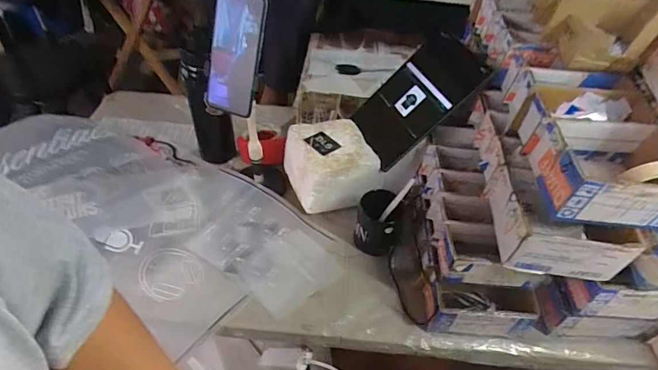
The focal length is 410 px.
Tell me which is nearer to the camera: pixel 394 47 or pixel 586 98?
pixel 586 98

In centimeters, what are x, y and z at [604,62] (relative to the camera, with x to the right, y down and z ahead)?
(40.9, -17.9, 62.7)

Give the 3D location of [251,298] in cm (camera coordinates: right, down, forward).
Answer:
(-13.1, 19.3, 68.6)

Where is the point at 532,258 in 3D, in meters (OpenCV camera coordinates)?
(0.275, 0.100, 0.548)

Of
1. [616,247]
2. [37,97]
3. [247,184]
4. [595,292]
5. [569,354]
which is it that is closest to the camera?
[616,247]

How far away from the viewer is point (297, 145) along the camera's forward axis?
31.18 inches

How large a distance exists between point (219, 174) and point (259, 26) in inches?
14.60

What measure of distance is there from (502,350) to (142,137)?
2.867ft

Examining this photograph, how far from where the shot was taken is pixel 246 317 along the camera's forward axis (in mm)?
660

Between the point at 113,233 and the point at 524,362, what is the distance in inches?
28.85

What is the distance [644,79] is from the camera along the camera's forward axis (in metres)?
0.637

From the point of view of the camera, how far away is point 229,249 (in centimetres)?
74.0

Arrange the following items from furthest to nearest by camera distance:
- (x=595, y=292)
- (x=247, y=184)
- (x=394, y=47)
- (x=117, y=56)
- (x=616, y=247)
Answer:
(x=117, y=56), (x=394, y=47), (x=247, y=184), (x=595, y=292), (x=616, y=247)

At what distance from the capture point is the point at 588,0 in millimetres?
647

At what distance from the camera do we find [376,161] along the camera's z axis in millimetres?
778

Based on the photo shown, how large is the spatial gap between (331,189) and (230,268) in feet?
0.767

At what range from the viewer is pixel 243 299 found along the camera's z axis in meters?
0.681

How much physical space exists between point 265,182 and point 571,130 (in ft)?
1.813

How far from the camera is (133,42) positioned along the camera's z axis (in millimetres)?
2252

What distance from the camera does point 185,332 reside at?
0.644 meters

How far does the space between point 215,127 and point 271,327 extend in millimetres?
491

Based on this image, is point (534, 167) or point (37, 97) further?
point (37, 97)

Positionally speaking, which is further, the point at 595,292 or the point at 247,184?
the point at 247,184
